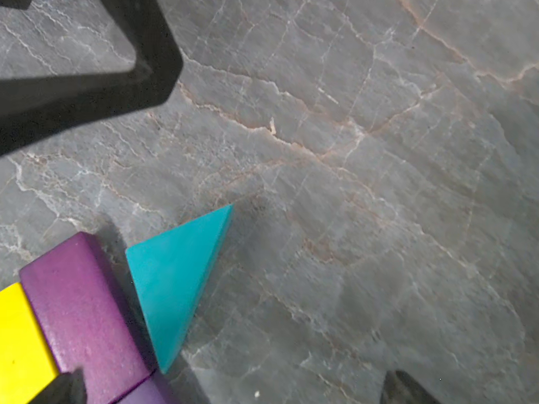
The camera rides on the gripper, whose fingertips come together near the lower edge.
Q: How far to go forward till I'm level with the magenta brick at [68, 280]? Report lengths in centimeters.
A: 4.5 cm
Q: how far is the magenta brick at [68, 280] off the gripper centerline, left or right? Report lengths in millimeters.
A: Left: 66 mm
